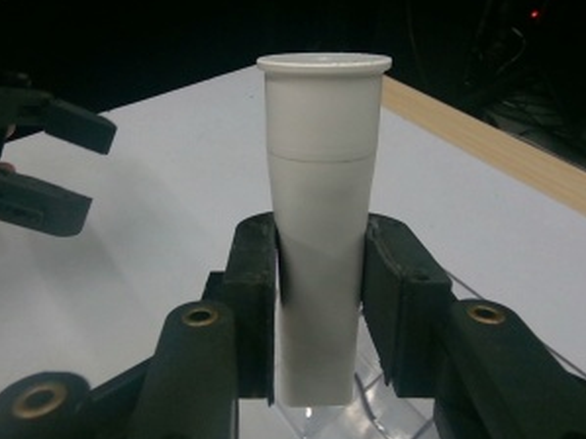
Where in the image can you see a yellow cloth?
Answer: I can't see the yellow cloth here.
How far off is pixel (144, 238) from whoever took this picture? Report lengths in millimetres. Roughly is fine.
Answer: The depth is 318 mm.
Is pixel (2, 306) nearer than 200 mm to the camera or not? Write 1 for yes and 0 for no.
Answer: 0
